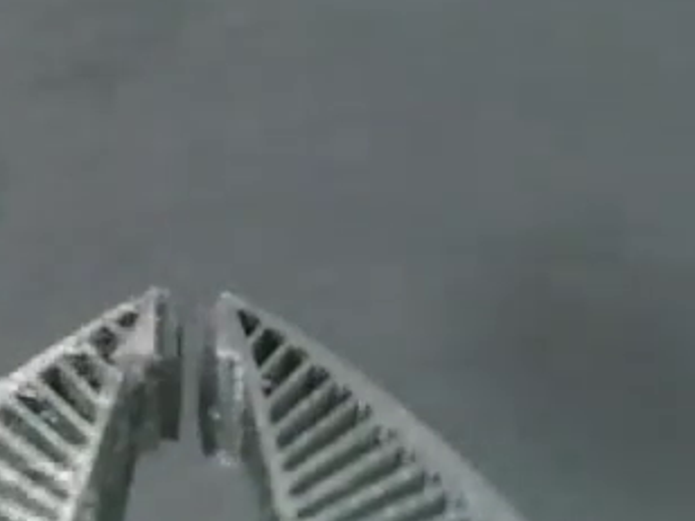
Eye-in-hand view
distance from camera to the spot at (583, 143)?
22.8 centimeters

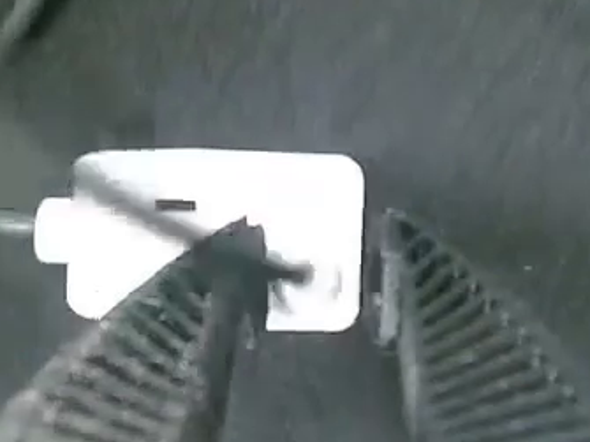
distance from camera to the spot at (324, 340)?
15.5 centimeters

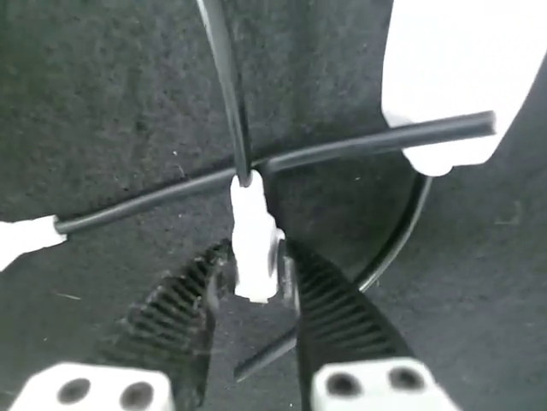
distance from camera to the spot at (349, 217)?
12.6 centimeters

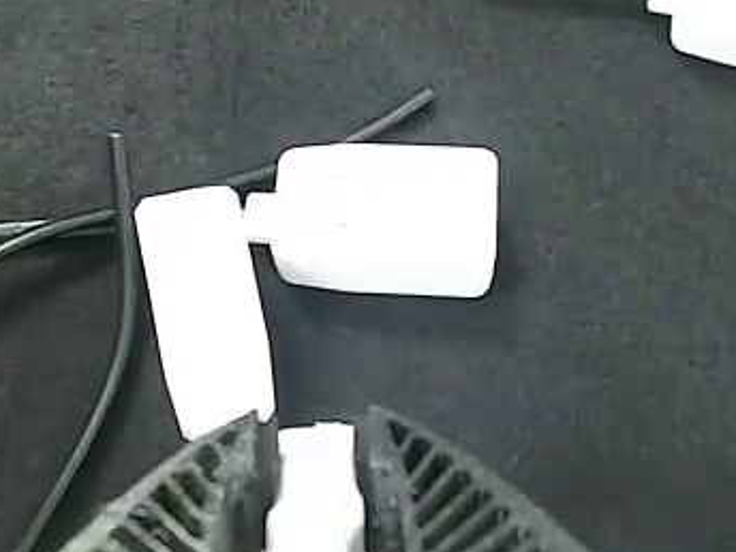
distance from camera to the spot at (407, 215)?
20.8 centimeters

